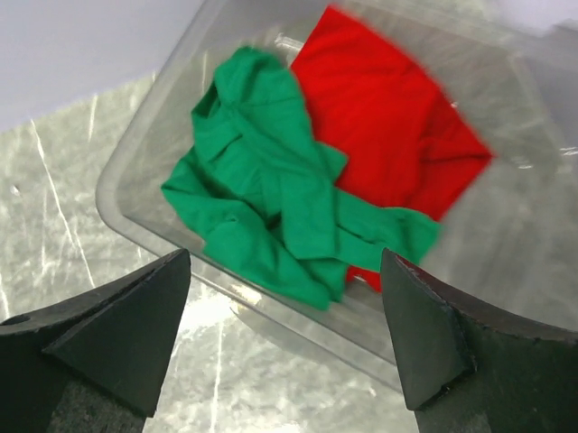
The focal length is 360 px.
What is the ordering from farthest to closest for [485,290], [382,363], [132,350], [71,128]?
[71,128], [485,290], [382,363], [132,350]

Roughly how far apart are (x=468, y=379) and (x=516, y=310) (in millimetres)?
320

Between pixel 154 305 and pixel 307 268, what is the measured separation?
212 mm

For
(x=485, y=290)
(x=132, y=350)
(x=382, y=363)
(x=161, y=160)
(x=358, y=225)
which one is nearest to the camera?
(x=132, y=350)

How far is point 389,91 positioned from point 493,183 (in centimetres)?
14.1

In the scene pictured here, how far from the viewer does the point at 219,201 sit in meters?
0.31

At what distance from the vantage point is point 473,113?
14.60 inches

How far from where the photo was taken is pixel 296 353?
0.35m

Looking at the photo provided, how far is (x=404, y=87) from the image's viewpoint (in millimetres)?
354

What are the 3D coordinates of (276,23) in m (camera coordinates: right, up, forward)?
(-0.022, 0.215, 0.398)

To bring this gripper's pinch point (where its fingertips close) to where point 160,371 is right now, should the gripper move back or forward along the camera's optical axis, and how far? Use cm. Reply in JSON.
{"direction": "back", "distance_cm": 3.1}

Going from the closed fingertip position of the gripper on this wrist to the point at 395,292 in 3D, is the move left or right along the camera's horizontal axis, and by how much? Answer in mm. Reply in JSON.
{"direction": "right", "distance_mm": 41}

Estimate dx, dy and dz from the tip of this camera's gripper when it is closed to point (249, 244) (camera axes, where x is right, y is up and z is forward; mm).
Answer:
(-32, -6, 139)

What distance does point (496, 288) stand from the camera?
0.34 m

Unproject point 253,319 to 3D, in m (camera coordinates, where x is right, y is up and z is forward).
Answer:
(-0.044, -0.109, 0.366)

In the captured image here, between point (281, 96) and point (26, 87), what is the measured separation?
308 mm

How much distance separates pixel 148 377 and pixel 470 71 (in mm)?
375

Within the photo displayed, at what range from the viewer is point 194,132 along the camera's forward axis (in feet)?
1.19

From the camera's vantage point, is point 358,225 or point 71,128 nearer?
point 358,225

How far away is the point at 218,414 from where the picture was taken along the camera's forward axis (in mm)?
352

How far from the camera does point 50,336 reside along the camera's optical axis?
2.63 inches

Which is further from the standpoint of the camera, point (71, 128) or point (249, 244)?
point (71, 128)

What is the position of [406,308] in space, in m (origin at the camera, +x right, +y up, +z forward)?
(0.035, -0.030, 0.113)

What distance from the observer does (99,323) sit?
0.271 ft

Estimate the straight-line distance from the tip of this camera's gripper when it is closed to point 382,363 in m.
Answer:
0.16

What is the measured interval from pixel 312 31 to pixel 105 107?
0.27 metres

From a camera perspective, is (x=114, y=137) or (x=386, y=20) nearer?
(x=386, y=20)
